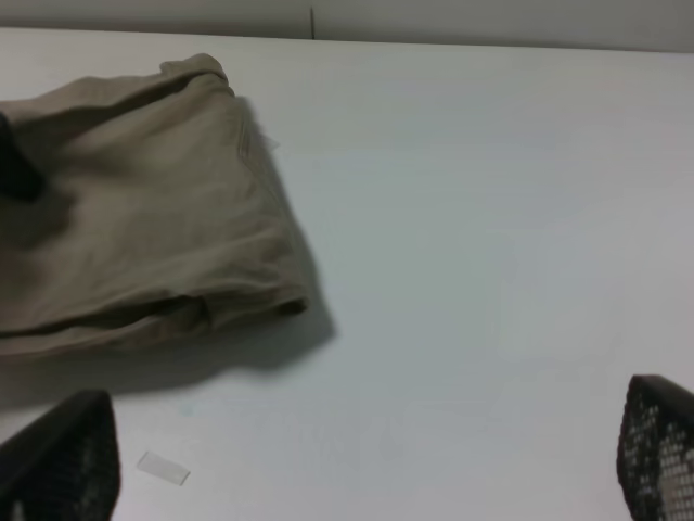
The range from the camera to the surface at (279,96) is 612 mm.
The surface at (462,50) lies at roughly 662 mm from the camera.
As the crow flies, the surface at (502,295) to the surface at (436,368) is 79 mm.
